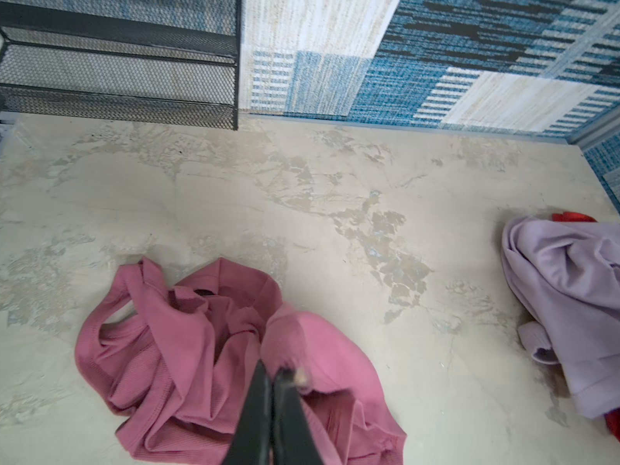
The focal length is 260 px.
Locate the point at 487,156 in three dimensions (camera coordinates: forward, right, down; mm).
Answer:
(582, 350, -145)

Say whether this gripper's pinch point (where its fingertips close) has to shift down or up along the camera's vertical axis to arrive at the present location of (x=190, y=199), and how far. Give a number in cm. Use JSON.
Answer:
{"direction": "up", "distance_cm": 9.6}

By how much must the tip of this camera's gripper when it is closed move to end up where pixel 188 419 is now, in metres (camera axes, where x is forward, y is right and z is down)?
(0.173, -0.115, 0.139)

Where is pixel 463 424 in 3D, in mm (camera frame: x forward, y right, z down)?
(369, 189, 226)

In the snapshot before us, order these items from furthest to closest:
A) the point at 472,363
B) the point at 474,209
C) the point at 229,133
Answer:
the point at 474,209 → the point at 229,133 → the point at 472,363

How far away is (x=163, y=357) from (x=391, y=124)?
56.8 centimetres

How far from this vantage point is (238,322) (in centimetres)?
30.7

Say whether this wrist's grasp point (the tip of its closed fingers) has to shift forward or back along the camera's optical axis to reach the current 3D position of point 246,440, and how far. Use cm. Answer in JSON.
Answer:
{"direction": "back", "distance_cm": 3.4}

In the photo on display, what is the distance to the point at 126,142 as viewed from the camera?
15.00 inches

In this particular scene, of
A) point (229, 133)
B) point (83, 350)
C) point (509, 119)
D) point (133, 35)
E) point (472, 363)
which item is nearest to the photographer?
point (83, 350)

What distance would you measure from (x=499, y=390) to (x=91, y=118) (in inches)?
28.27

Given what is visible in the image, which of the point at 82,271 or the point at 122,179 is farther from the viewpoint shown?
the point at 122,179

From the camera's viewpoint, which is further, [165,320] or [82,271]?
[82,271]

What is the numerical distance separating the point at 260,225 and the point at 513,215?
0.464 m

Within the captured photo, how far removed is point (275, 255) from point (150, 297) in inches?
6.77

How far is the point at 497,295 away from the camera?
45.9 cm

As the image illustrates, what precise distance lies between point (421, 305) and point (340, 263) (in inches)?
5.16

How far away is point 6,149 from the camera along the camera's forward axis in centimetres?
32.4

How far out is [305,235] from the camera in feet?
1.334

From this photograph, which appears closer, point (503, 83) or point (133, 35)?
point (133, 35)

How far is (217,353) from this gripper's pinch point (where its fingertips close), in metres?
0.237

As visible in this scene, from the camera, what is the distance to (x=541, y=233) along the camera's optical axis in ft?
1.496

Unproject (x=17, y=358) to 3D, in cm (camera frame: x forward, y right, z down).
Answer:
(25.3, -33.2, 13.5)

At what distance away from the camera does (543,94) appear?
1.890 ft

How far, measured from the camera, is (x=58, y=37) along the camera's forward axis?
30.5cm

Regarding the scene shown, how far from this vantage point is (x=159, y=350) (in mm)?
259

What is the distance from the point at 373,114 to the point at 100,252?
0.532m
